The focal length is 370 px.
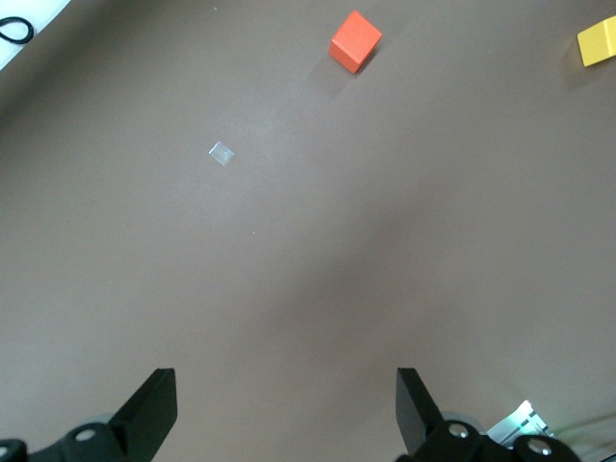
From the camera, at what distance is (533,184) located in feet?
1.895

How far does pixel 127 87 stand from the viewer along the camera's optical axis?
0.525 meters

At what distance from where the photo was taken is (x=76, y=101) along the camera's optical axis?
52.4 centimetres

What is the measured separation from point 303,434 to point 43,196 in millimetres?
548

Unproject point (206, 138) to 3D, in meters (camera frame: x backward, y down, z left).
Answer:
(-0.541, -0.141, 0.152)

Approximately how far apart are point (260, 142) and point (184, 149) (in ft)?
0.364

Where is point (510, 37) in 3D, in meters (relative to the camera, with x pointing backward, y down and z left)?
(-0.543, -0.291, -0.294)

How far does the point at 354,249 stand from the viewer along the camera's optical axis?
577 mm

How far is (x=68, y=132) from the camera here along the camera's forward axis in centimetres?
52.9

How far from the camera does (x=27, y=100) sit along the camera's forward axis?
1.703 feet

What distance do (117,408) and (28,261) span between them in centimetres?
26.8

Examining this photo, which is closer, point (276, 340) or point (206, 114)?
point (206, 114)

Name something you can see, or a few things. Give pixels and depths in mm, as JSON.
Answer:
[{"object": "orange cube", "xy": [355, 40], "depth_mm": 493}]

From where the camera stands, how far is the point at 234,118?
0.539 metres

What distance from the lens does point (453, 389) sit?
2.038 feet

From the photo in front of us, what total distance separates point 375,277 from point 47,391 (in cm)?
54.8

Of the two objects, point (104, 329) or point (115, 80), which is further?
point (104, 329)

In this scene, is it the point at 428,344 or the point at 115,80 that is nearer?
the point at 115,80
